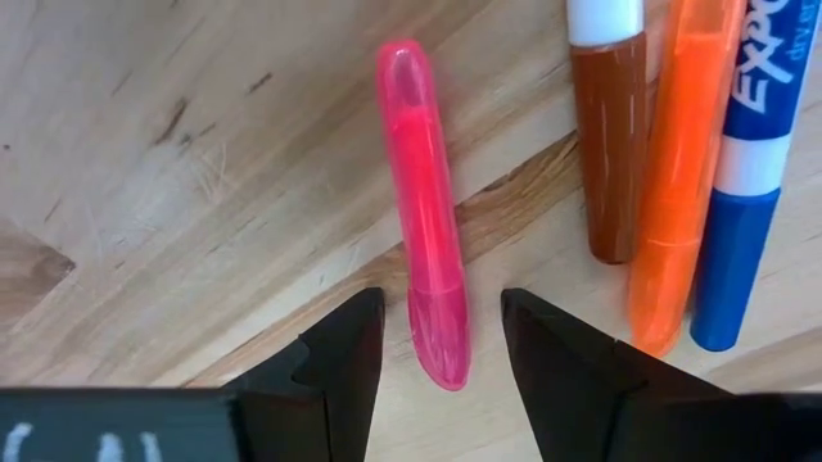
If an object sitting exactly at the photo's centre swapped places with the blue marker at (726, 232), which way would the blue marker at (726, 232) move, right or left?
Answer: left
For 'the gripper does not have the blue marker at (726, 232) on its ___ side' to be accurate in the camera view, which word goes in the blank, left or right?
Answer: left
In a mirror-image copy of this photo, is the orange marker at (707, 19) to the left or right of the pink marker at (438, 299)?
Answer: left
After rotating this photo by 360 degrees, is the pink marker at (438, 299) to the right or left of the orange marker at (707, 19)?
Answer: left
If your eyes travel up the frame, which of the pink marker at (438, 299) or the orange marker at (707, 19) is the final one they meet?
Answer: the orange marker
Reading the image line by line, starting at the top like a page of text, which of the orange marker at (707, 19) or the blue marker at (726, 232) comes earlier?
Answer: the orange marker
